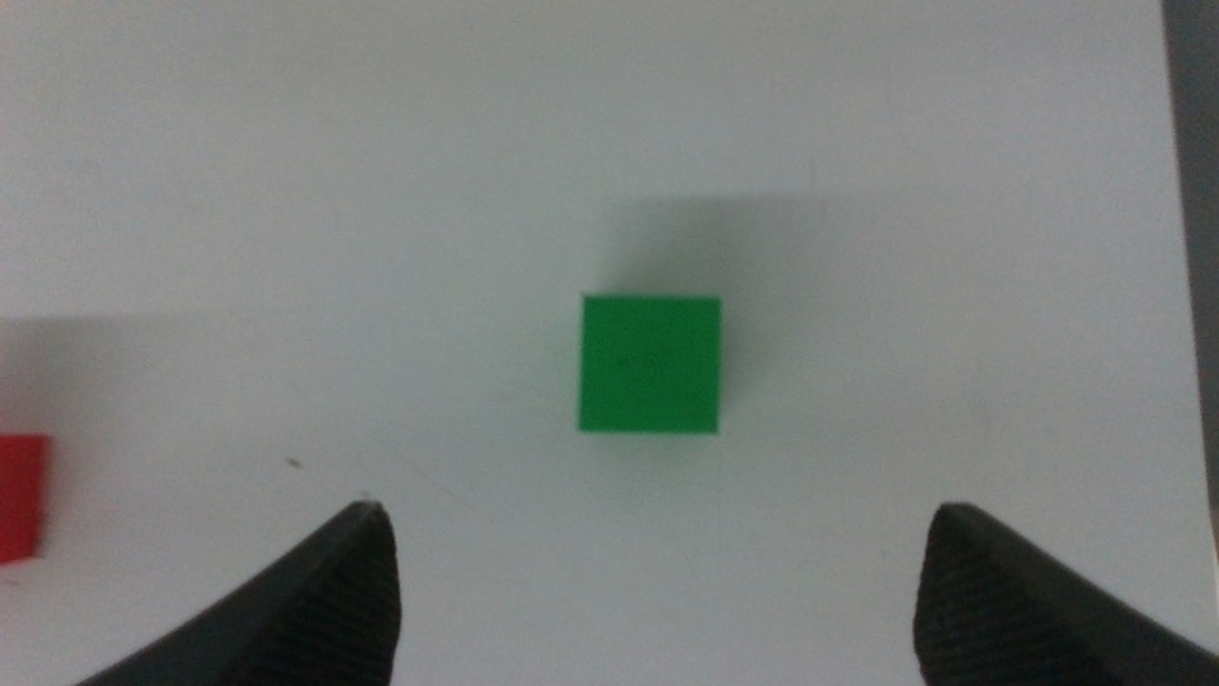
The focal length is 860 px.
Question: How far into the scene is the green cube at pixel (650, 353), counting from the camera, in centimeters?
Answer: 30.3 centimeters

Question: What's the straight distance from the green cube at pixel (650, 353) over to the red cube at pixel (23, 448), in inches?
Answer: 9.6 inches

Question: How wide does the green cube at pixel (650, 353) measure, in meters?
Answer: 0.048 meters

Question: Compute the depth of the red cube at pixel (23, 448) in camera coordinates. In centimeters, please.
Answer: 33.2 centimeters

